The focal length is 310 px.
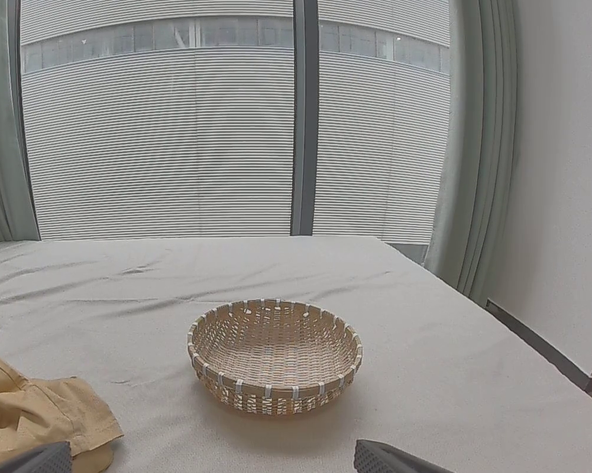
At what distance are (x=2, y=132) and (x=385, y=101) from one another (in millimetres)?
1781

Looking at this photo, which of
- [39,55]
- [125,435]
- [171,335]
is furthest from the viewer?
[39,55]

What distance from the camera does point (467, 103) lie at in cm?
140.9

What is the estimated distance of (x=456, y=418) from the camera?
1.364 feet

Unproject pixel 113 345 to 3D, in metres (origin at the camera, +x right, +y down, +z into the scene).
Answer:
(-0.350, 0.208, 0.498)

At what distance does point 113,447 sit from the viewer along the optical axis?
0.285m

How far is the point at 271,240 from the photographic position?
135.1cm

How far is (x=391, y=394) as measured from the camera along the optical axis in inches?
18.07

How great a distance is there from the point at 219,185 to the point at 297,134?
43.9 cm

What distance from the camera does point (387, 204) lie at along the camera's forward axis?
157.0cm

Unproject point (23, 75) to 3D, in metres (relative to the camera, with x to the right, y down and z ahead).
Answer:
(-1.287, -0.908, 1.098)

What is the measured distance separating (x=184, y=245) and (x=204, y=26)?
41.04 inches

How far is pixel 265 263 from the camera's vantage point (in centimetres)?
104.2

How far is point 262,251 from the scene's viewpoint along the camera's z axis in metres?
1.192

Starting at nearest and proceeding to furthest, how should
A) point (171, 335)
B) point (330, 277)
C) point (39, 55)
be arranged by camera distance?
point (171, 335) < point (330, 277) < point (39, 55)

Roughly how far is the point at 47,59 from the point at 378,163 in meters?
1.701

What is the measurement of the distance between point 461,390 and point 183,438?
0.469 m

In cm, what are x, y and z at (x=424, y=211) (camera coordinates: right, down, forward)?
(66.5, -13.9, 161.4)

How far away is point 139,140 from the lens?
4.339 feet

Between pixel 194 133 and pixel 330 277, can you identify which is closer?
pixel 330 277

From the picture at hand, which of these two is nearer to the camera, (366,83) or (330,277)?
(330,277)

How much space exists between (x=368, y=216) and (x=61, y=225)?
1565mm

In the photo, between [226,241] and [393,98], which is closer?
[226,241]
